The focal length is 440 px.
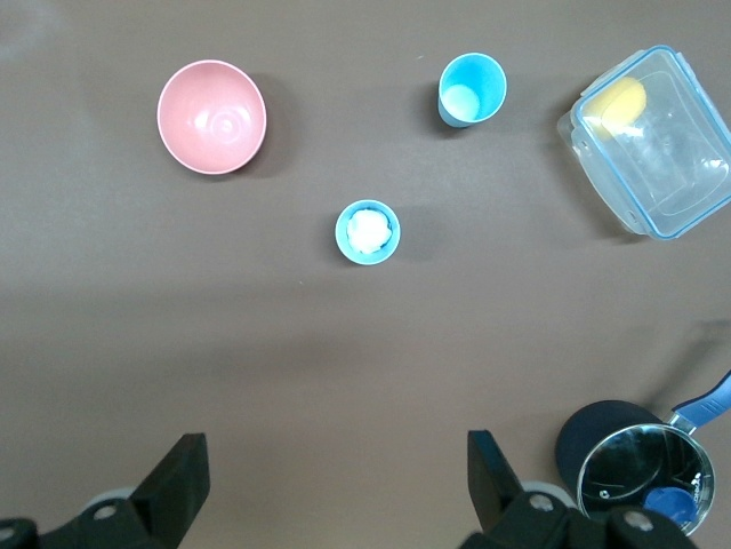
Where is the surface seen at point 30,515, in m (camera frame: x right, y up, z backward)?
(-0.512, -0.362, -0.666)

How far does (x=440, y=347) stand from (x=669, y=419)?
0.35 meters

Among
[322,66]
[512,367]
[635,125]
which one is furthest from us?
[512,367]

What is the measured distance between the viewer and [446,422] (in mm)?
634

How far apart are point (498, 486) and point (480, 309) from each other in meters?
0.51

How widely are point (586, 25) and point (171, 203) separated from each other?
0.59 meters

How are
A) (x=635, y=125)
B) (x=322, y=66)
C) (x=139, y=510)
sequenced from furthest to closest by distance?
1. (x=322, y=66)
2. (x=635, y=125)
3. (x=139, y=510)

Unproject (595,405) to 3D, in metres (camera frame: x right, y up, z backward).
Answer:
(0.323, -0.183, -0.623)

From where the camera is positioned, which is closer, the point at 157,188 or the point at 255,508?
the point at 157,188

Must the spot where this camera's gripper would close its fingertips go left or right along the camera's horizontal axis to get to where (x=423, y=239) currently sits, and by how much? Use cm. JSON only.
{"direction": "right", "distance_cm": 8.6}

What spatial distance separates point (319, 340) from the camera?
623 mm

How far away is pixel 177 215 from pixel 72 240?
6.10 inches

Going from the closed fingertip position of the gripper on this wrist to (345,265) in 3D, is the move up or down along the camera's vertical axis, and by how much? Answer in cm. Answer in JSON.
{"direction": "up", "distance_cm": 7.4}

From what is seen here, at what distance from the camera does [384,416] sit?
0.64m

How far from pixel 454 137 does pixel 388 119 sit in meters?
0.09

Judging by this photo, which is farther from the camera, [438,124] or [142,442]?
[142,442]

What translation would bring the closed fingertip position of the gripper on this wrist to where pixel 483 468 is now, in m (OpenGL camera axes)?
(0.044, 0.005, 0.038)

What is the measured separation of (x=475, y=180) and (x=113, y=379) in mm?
585

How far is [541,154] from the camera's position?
584 millimetres

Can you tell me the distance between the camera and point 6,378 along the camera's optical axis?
63.9cm

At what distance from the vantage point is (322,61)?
1.883 ft

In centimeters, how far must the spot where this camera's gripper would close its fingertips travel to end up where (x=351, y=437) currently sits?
50.7

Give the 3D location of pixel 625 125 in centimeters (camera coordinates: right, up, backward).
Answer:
(30.4, 17.8, -51.8)

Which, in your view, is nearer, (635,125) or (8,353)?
(635,125)

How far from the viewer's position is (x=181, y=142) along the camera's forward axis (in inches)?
21.90

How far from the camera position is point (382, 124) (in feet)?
1.91

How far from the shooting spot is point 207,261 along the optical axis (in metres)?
0.61
